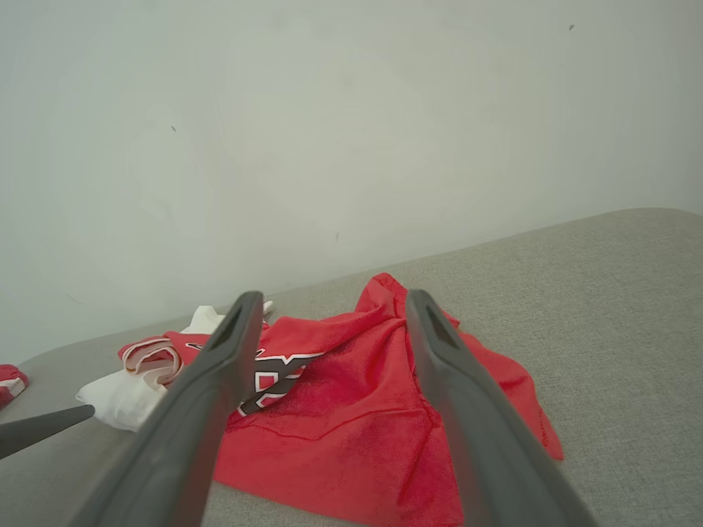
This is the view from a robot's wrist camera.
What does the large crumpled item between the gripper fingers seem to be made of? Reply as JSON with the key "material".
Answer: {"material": "fabric"}
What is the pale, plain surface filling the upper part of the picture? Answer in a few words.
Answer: A white wall
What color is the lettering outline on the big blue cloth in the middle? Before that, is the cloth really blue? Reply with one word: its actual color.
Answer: Red
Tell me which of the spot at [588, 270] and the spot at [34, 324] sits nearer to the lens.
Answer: The spot at [588, 270]
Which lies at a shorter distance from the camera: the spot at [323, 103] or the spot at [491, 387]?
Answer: The spot at [491, 387]
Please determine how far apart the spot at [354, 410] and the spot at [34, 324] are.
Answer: Roughly 34.0 in
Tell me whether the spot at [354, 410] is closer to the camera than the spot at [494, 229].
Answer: Yes
